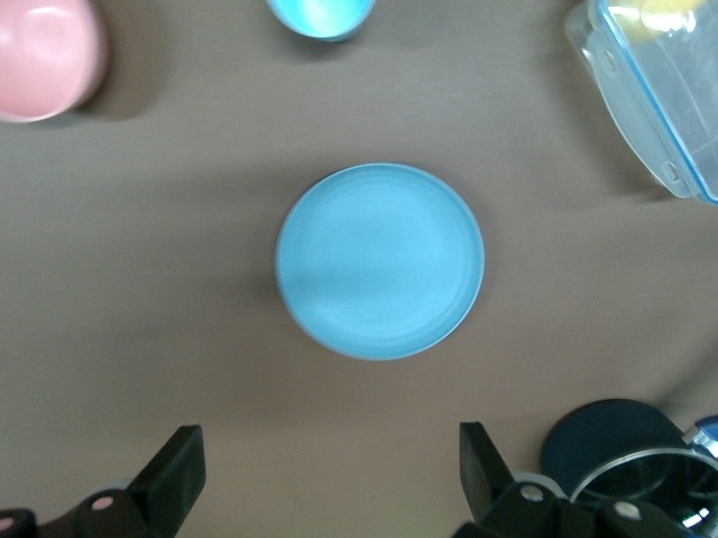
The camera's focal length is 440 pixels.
the surface at (x=378, y=388) vs the surface at (x=695, y=103) depth delta = 153 millimetres
the blue plate located at (x=380, y=261) observed depth = 436 millimetres
the surface at (x=471, y=21) distance from viewpoint = 370 millimetres
sensor-to-surface at (x=319, y=233) distance = 426 millimetres
the surface at (x=423, y=169) distance from the blue plate located at (x=380, y=261) = 98 millimetres
camera depth of the surface at (x=423, y=169) = 411 millimetres
the surface at (x=695, y=103) to the surface at (x=378, y=388) dist = 385 millimetres
